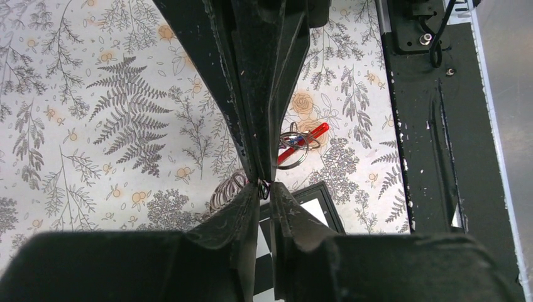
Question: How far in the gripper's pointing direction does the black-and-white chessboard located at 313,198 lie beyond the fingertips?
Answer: approx. 77mm

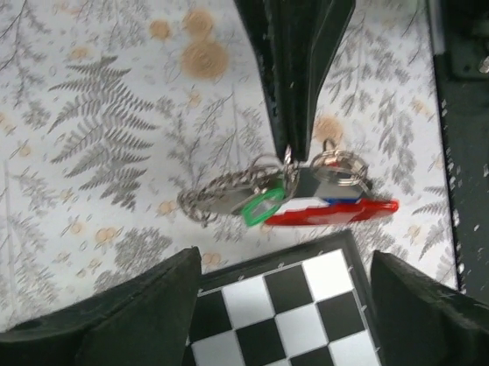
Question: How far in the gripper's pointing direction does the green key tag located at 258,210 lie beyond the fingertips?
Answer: approx. 25mm

